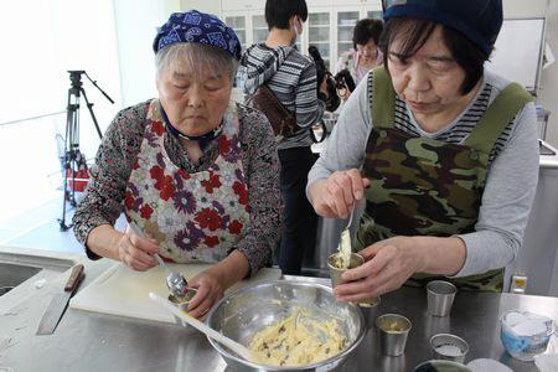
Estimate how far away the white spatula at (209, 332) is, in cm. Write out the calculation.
Endpoints: (149, 294), (256, 360)
Real size ≈ 27.0 cm
Size in pixels = √((256 - 149)² + (360 - 294)²) = 126 px
Focal length ≈ 450 px
Distance = focal length × real size / size in pixels = 450 × 27.0 / 126 = 96.4 cm
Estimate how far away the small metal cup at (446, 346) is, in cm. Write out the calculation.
Endpoints: (429, 341), (469, 349)
Real size ≈ 8.9 cm
Size in pixels = √((469 - 429)² + (349 - 341)²) = 41 px
Distance = focal length × real size / size in pixels = 450 × 8.9 / 41 = 97.7 cm
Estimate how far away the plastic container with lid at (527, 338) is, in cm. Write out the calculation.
Endpoints: (500, 333), (553, 333)
Real size ≈ 11.8 cm
Size in pixels = 553 - 500 = 53 px
Distance = focal length × real size / size in pixels = 450 × 11.8 / 53 = 100.2 cm
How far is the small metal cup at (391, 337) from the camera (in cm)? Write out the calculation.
Endpoints: (393, 313), (393, 357)
Real size ≈ 10.0 cm
Size in pixels = 357 - 313 = 44 px
Distance = focal length × real size / size in pixels = 450 × 10.0 / 44 = 102.3 cm
